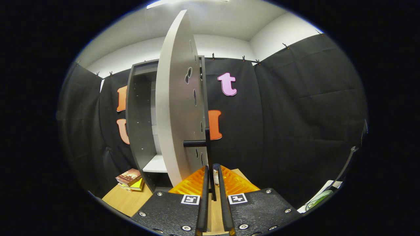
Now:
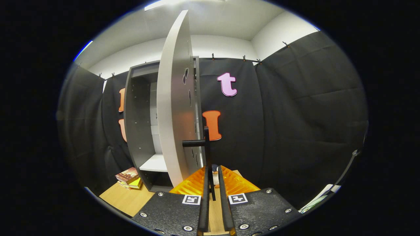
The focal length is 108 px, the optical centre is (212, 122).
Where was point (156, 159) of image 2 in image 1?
[157, 160]
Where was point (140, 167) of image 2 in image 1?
[143, 168]
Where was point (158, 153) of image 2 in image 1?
[159, 154]
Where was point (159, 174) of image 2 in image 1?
[161, 175]
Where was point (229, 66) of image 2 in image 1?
[229, 66]
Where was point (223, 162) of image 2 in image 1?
[224, 162]
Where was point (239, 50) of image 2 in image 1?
[238, 50]
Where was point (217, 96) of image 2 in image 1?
[217, 96]
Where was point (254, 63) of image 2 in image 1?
[253, 64]
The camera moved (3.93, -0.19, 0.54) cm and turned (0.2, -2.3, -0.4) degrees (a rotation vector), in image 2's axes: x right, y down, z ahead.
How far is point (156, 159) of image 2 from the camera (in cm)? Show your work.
In image 1: (157, 160)
Lens distortion: too large to triangulate
Depth ≈ 53.7 cm
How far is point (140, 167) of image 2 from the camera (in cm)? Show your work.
In image 1: (143, 168)
Lens distortion: too large to triangulate
Depth ≈ 40.8 cm
